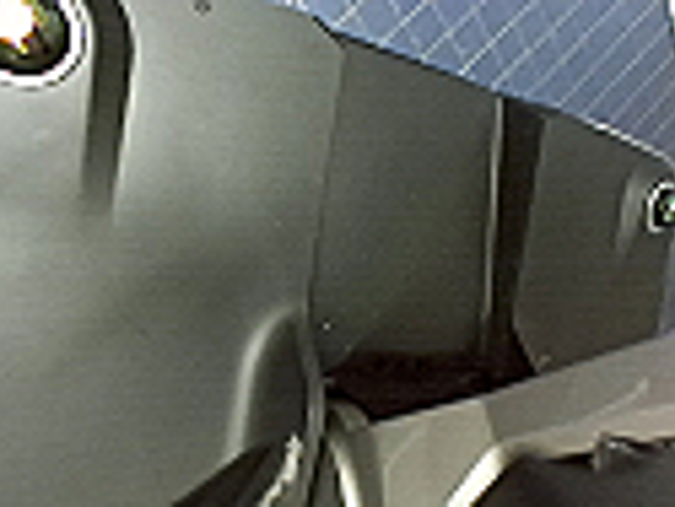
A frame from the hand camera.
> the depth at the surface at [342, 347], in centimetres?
37.0 cm
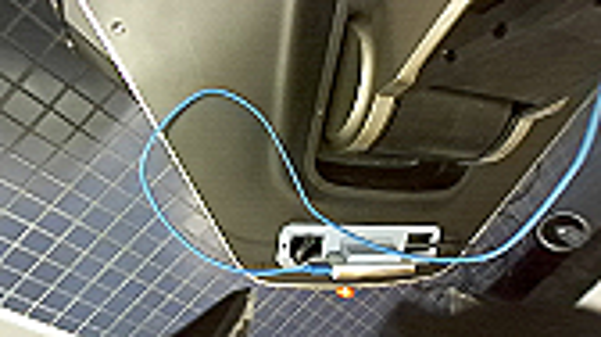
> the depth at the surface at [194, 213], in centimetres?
70.1 cm
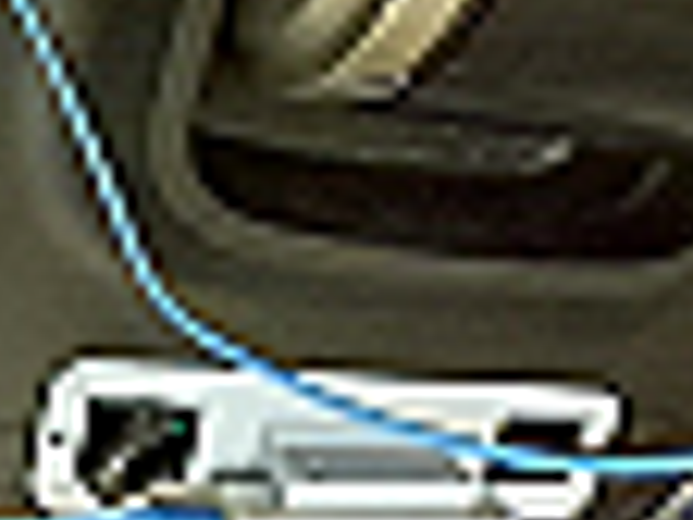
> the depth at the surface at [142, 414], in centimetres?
34.5 cm
